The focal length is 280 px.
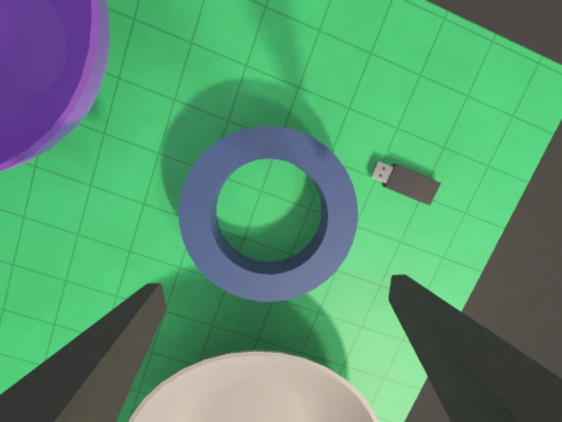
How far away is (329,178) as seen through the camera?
17.6 cm

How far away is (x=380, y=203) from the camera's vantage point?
20.5 centimetres

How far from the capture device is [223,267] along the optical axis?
18.4cm

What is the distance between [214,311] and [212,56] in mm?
181

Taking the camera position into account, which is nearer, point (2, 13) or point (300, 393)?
point (2, 13)

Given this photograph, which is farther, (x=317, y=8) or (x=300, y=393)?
(x=300, y=393)

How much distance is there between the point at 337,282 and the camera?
21.5 centimetres

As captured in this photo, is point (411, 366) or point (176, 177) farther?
point (411, 366)

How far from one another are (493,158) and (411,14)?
116 mm

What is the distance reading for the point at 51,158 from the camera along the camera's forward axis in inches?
7.44

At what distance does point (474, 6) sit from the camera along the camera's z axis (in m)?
0.81

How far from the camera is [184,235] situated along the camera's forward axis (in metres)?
0.18

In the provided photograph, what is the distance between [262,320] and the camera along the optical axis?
218 mm

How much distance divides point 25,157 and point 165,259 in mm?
102

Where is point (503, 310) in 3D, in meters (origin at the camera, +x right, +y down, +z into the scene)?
(0.799, 0.357, 1.001)

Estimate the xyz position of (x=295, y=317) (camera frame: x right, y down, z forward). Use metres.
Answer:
(0.012, 0.083, 0.219)

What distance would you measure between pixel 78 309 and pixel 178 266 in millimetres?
83

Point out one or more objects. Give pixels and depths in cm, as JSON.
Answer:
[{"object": "plug", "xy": [406, 181], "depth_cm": 19.6}]
